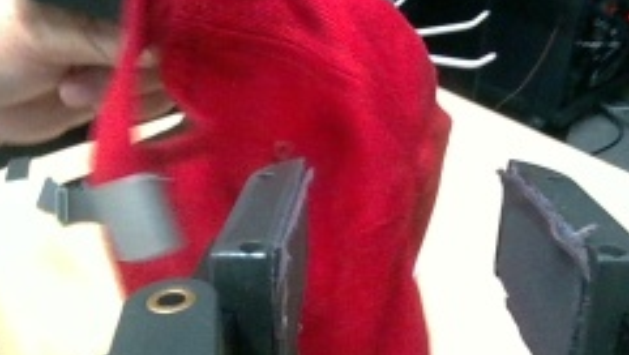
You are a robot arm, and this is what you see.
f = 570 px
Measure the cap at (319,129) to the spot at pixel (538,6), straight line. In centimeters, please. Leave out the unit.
168.4
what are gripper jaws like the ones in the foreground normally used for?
they're used to grab and hold objects.
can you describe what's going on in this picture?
a red fabric item is being held up by a hand on the left, in front of two dark gripper jaws. behind it there's a pale tabletop, with some white prongs and a dark, cluttered background further back.
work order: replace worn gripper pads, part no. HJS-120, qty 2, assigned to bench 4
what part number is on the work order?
the part number is HJS-120.
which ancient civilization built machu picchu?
the inca built machu picchu.
